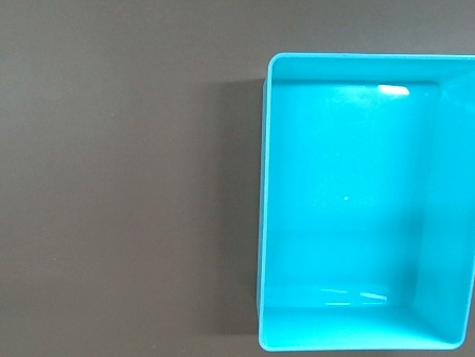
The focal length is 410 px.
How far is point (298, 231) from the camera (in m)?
0.542
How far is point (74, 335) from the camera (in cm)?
56.8
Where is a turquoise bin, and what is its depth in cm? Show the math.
Pixel: (450, 205)
Endpoints: (378, 349), (384, 55)
Apparent size = sqrt((384 - 378)^2 + (349 - 55)^2) = 294 px
Actual size: about 31.7 cm
Distance from the camera = focal length * actual size / apparent size = 410 * 31.7 / 294 = 44.2 cm
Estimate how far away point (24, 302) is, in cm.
55.5
